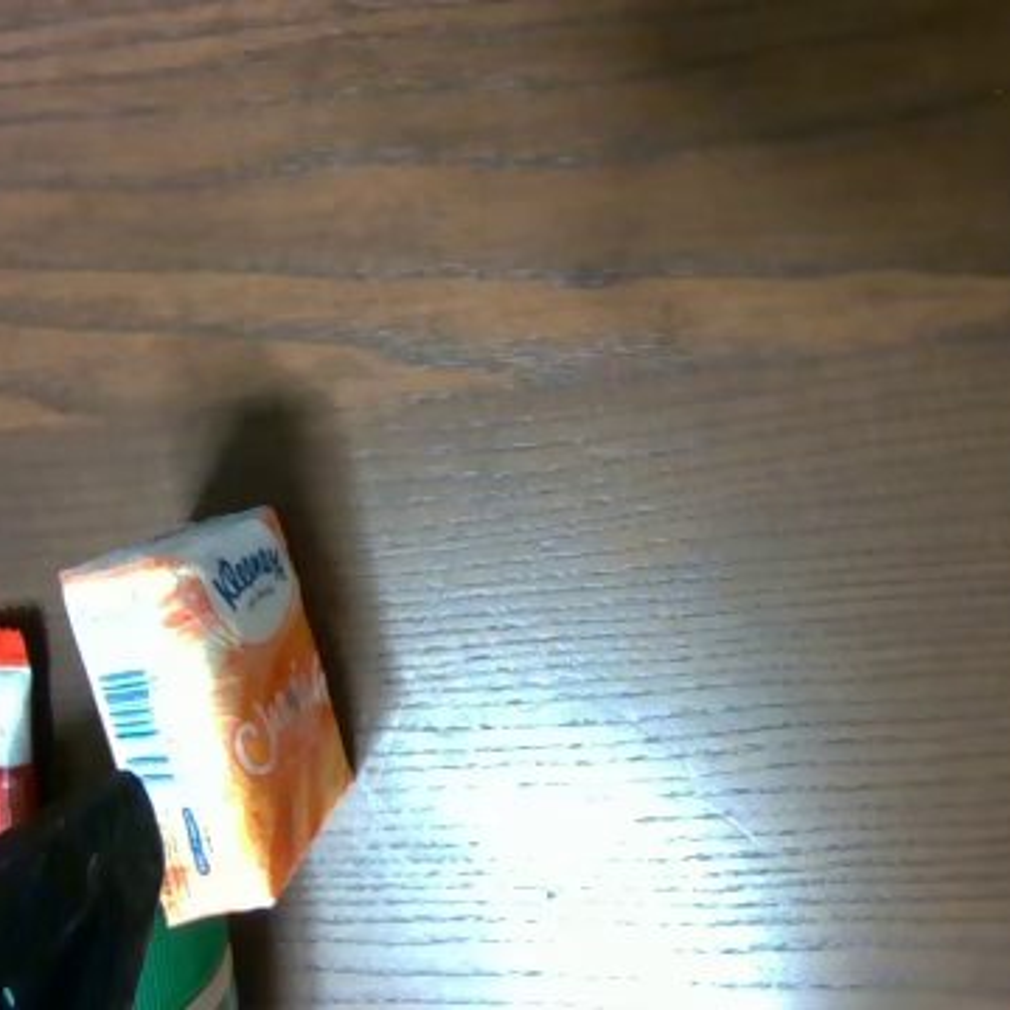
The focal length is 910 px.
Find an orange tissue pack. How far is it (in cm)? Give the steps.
Position in the image: (211, 716)
Opposite edges: (163, 538), (280, 895)
Size in the image = sqrt((280 - 163)**2 + (895 - 538)**2) = 376 px
Physical size ~ 7.4 cm
Distance from the camera = focal length * physical size / size in the image = 910 * 7.4 / 376 = 17.9 cm
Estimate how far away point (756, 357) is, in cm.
20.4
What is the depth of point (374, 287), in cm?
20.8
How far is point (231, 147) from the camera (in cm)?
20.5
